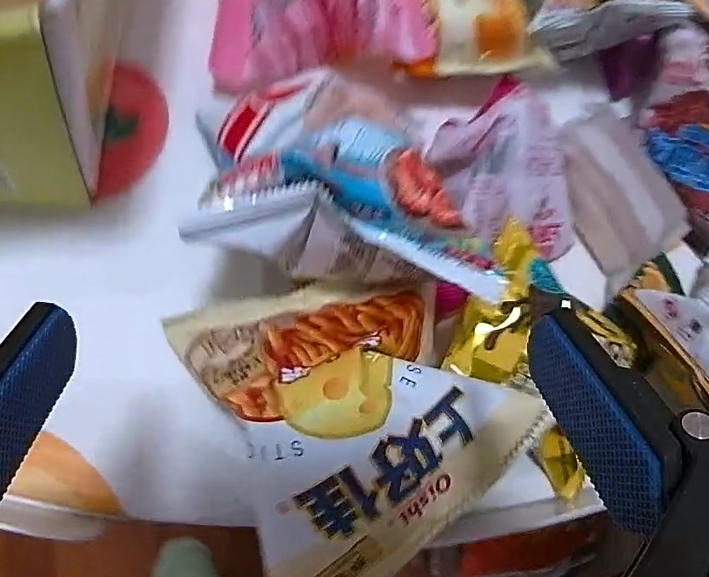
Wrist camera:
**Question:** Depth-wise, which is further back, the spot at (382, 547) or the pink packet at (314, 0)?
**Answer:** It's the pink packet at (314, 0).

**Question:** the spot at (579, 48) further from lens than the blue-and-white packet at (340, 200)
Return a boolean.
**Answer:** true

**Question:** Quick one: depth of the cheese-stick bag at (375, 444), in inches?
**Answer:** Its depth is about 6.0 inches.

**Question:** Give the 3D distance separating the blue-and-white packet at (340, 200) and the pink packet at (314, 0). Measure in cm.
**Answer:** It comes to 11.9 centimeters.

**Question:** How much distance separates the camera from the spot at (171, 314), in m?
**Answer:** Roughly 0.218 meters from the viewpoint.

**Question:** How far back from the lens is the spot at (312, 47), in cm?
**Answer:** The depth is 24.9 centimeters.

